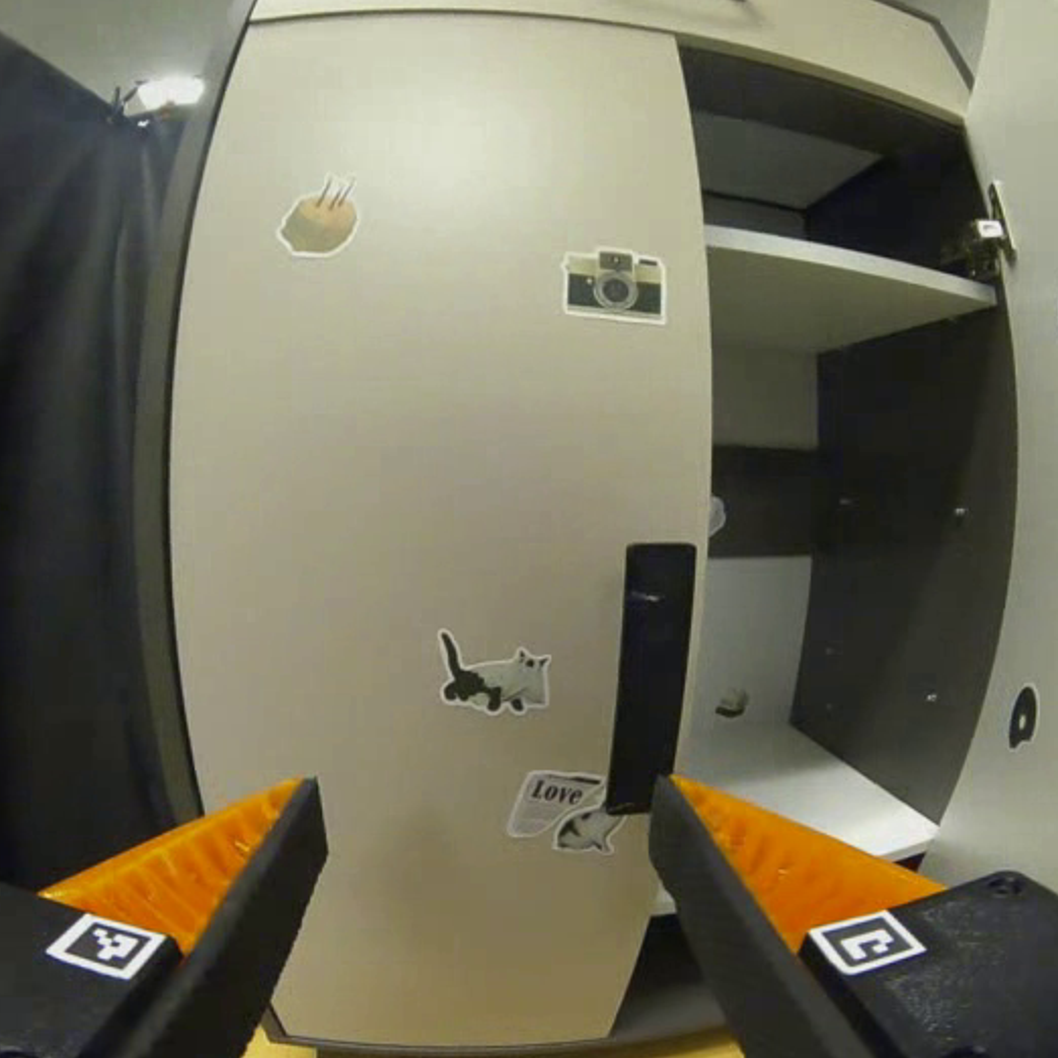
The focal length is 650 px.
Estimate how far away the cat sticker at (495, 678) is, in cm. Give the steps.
Real size ≈ 5.0 cm
Edge pixels: (443, 668), (548, 690)
Size in the image = √((548 - 443)² + (690 - 668)²) = 107 px
Depth = focal length · real size / size in the image = 650 · 5.0 / 107 = 30.4 cm
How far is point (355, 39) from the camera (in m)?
0.26
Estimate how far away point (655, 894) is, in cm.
30.7
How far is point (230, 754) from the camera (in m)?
0.28
